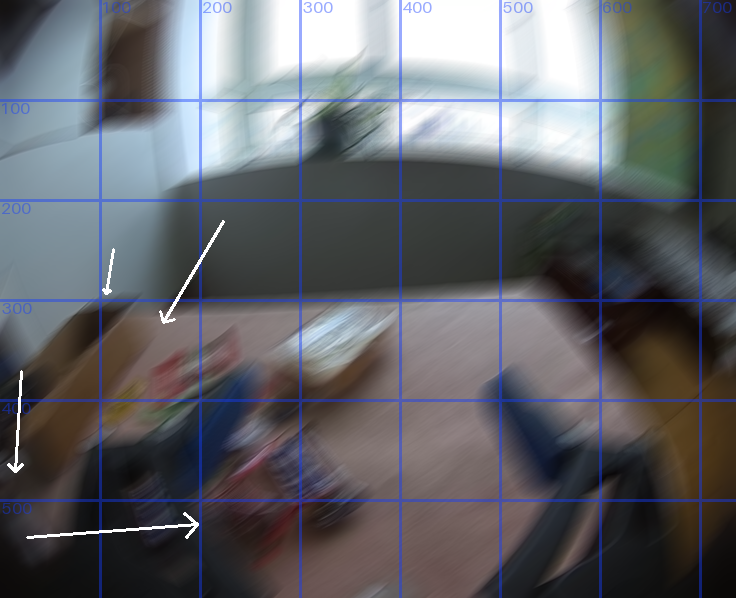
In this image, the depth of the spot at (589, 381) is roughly 22.8 centimeters.
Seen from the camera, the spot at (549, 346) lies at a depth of 29.0 centimeters.
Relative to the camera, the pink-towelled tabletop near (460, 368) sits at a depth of 27.9 centimeters.
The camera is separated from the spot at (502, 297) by 38.8 centimeters.
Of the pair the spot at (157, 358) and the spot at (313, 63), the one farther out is the spot at (313, 63).
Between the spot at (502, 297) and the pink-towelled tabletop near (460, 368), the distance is 16.5 centimeters.
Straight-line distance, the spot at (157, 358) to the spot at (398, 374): 31.2 centimeters.
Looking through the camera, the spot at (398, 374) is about 28.0 centimeters away.
